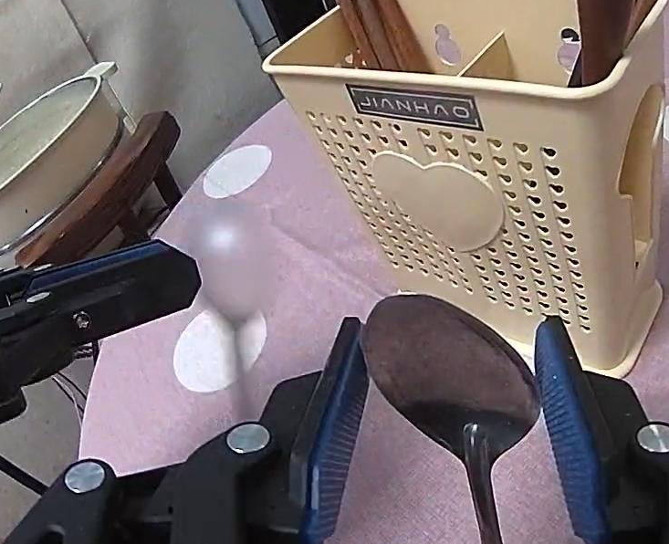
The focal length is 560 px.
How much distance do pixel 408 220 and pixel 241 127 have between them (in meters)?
0.961

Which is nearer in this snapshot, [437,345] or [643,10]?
[437,345]

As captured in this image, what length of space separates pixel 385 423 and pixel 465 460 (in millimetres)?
159

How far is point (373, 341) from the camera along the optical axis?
11.7cm

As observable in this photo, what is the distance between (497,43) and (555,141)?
0.270ft

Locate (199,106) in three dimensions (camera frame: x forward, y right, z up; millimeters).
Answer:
(1054, -275, 314)

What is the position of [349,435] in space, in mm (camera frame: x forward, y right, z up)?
(103, 2, -31)

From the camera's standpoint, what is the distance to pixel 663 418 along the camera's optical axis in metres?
0.202

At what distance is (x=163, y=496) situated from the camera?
81mm

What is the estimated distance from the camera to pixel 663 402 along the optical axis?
0.207 metres

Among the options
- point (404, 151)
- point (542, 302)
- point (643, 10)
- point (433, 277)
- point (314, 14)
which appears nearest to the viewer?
point (643, 10)

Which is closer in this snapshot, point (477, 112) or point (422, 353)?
point (422, 353)

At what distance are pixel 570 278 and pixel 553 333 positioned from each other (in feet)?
0.291

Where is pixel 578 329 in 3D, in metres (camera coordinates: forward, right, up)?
(0.213, 0.098, -0.025)

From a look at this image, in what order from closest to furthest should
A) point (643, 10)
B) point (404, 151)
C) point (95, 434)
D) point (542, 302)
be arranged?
point (643, 10), point (404, 151), point (542, 302), point (95, 434)

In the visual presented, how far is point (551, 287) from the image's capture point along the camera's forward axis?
20.1 cm

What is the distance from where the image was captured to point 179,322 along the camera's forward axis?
1.246 ft

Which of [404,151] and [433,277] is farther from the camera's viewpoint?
[433,277]

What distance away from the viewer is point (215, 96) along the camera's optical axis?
41.93 inches

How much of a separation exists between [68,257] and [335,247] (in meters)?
0.319

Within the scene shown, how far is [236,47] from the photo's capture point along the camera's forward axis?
1.044 meters

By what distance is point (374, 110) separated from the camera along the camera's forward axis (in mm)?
185

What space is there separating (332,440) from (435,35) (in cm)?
19.2
